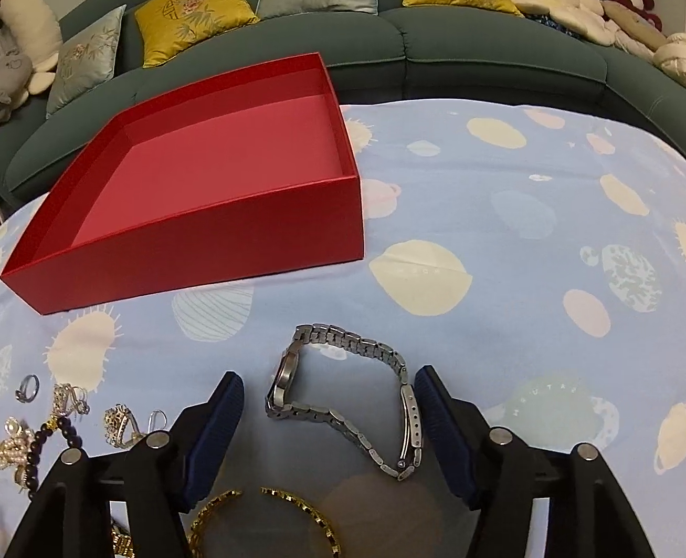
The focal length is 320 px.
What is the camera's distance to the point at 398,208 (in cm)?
17.8

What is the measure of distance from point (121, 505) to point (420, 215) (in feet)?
0.691

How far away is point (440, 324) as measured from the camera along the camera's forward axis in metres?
0.133

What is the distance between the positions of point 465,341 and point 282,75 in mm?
294

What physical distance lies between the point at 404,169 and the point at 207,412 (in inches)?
7.09

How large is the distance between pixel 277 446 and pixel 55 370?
154 millimetres

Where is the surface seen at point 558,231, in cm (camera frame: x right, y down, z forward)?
(12.7, -2.8, 15.8)

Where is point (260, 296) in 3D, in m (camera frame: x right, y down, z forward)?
(-0.039, 0.008, 0.151)

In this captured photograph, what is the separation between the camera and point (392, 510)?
0.297ft

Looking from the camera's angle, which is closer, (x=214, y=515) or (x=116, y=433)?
(x=214, y=515)

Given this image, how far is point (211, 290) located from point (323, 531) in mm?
123

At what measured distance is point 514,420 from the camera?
104 mm

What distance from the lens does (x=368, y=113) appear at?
25.8cm

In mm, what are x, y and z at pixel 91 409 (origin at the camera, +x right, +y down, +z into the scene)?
(-130, 67, 119)

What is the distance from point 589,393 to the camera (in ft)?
0.338

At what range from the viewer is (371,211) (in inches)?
7.03

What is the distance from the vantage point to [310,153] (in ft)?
0.737

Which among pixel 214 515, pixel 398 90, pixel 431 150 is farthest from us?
pixel 398 90

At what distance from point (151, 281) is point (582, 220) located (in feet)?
0.848

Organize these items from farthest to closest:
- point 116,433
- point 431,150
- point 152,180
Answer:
point 152,180, point 431,150, point 116,433

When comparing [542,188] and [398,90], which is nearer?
[542,188]

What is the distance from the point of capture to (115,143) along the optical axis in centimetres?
25.9

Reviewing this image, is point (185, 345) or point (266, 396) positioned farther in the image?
point (185, 345)
